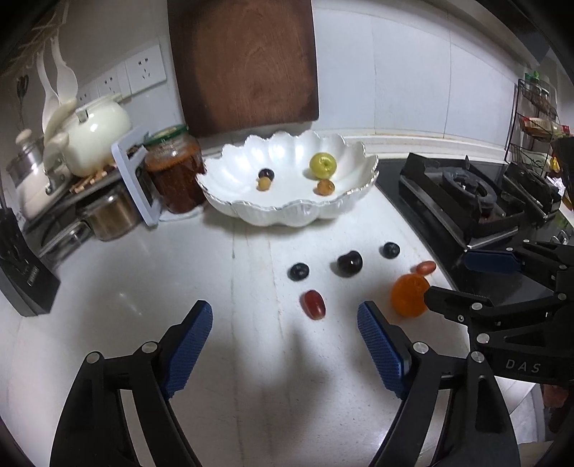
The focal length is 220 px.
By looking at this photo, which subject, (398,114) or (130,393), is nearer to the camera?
(130,393)

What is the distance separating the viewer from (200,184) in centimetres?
29.7

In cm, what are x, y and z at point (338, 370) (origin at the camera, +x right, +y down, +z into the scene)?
(4.8, 11.2, 16.8)

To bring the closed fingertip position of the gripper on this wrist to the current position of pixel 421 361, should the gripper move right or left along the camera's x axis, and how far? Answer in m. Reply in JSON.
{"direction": "right", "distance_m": 0.051}

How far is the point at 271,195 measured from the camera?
0.359m

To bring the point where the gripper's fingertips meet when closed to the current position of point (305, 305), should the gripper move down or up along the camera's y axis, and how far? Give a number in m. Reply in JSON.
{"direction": "down", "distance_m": 0.029}

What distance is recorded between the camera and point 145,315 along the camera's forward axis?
0.223 m

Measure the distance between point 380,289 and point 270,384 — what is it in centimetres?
15.1

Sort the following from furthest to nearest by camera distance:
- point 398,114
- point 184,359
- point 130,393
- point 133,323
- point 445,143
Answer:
1. point 445,143
2. point 398,114
3. point 133,323
4. point 130,393
5. point 184,359

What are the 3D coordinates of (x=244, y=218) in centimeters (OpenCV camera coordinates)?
(-4.8, -3.0, 26.1)

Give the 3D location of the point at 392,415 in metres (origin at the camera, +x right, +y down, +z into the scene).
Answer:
(0.092, 0.146, 0.128)

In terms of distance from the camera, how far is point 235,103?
35.4cm

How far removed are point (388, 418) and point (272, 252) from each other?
229 mm

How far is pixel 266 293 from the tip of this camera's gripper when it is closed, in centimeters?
10.9

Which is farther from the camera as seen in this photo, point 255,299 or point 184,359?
point 255,299

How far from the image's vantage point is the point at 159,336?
0.667ft

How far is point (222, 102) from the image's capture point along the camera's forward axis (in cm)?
34.8

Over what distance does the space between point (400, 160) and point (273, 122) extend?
0.298 meters

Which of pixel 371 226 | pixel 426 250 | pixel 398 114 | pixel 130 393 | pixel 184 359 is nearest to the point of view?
pixel 184 359

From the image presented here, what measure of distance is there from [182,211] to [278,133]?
0.824ft

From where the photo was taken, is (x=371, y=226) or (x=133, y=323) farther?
(x=371, y=226)

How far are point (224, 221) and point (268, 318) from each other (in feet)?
0.593

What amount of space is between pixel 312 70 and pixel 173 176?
0.318m

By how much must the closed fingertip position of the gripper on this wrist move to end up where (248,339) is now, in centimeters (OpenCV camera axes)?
(-3.5, 5.8, 6.9)

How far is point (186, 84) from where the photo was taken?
0.306 m

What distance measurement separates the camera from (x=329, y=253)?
0.269m

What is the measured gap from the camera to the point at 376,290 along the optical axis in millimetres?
223
